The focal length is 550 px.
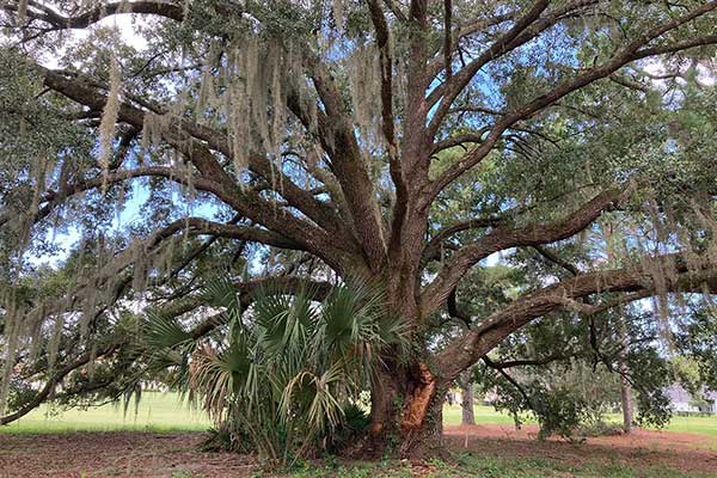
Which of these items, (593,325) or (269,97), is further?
(593,325)

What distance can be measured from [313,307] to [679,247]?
495 centimetres

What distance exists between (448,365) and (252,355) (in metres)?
2.78

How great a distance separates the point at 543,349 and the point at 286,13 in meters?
9.14

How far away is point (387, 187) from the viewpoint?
828 centimetres

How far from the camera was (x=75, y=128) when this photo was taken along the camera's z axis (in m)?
6.58

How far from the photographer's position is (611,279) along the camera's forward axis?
7.32 m

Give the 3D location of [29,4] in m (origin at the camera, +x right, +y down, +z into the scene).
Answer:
(-4.06, -2.90, 6.80)

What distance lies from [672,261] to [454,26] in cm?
489

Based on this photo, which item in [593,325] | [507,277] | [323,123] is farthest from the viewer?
[507,277]

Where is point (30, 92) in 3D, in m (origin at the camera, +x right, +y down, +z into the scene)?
(-3.85, -1.72, 6.47)

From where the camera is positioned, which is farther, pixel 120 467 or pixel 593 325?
pixel 593 325

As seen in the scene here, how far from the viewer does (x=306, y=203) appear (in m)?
8.44

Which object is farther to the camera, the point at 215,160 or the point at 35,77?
the point at 215,160

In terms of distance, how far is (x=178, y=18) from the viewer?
6.82 meters

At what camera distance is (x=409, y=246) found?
810 centimetres

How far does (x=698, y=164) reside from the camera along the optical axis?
6441 millimetres

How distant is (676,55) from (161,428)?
14796mm

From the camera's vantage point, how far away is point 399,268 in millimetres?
7809

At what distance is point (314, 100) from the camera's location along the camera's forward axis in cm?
736

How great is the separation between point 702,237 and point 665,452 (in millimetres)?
6610

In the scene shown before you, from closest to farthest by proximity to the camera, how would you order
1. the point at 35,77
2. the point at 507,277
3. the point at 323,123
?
the point at 35,77 → the point at 323,123 → the point at 507,277

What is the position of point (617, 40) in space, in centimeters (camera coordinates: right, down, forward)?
(382, -294, 815)
